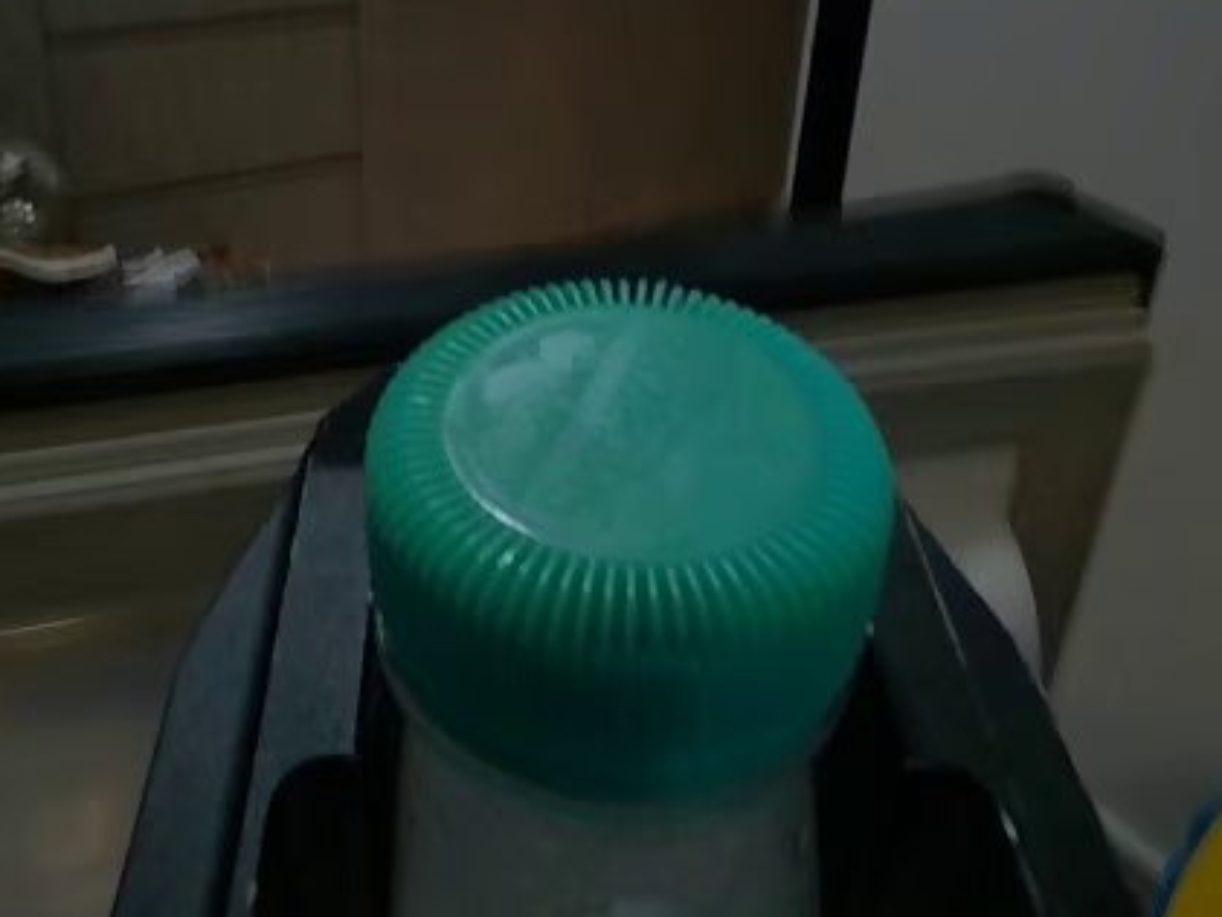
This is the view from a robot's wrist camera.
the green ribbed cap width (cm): 3
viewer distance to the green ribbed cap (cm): 6
